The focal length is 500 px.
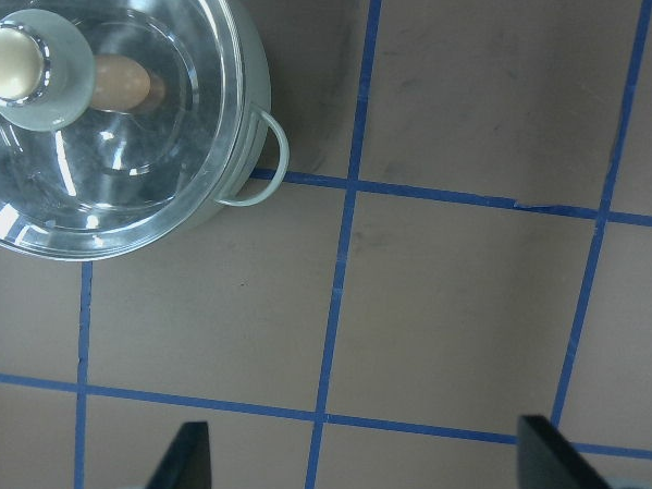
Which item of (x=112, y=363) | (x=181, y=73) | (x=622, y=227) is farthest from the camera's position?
(x=112, y=363)

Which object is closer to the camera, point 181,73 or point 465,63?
point 181,73

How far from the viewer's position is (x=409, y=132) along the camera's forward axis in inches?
18.04

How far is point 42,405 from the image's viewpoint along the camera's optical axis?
516 millimetres

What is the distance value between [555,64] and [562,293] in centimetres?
21.2

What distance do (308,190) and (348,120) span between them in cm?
7.4

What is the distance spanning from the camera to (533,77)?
0.447 meters

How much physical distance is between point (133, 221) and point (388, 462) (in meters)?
0.352

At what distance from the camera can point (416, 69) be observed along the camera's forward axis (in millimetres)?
448

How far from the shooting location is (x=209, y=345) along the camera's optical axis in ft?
1.643

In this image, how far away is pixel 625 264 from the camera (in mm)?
478

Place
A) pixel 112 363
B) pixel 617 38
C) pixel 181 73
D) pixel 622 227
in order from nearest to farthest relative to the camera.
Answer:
pixel 181 73 → pixel 617 38 → pixel 622 227 → pixel 112 363

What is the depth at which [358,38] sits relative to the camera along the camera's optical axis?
444 mm

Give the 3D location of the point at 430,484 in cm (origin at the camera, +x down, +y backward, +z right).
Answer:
(25.0, -52.6, 10.9)

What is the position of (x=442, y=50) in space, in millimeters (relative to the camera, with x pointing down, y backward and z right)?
(-172, -444, 103)

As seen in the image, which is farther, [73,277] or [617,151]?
[73,277]

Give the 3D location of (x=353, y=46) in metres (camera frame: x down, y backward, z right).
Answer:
(-0.176, -0.445, 0.024)

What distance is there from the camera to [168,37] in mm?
400

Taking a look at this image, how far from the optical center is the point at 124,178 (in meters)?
0.417

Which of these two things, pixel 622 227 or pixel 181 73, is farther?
pixel 622 227

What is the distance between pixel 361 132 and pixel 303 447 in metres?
0.322

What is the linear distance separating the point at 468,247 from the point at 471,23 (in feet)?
0.660

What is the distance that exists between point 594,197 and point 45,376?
56.5cm
